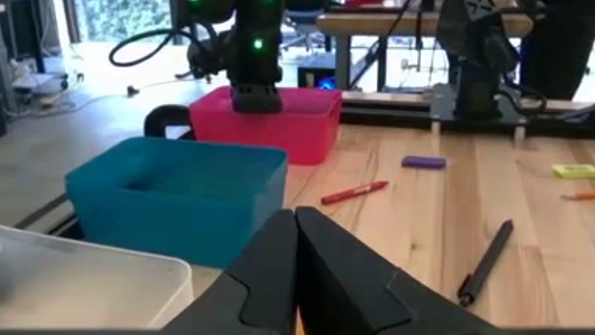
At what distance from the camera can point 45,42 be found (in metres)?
4.142

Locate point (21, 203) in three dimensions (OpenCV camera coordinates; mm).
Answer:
(-1269, 166, 2201)

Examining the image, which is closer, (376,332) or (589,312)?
(376,332)

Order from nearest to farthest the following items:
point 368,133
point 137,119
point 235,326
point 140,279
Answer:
point 235,326 < point 140,279 < point 368,133 < point 137,119

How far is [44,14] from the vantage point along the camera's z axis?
4.048 m

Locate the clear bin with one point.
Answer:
(8, 301)

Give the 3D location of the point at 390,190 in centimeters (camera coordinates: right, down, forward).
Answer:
(9.8, 2.4, 56.1)

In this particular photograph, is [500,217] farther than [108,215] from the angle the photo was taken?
Yes

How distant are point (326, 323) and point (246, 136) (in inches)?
21.92

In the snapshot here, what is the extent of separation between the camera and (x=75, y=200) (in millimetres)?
432

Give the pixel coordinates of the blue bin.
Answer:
[178, 193]

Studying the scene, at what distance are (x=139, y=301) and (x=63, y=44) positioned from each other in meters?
4.654

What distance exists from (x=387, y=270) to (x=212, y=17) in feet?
1.722

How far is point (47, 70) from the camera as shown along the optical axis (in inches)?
158.27

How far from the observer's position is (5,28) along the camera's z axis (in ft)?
11.822

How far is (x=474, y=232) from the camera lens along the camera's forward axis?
0.479 meters

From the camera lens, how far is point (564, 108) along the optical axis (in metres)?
0.748

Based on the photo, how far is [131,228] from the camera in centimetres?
42.9
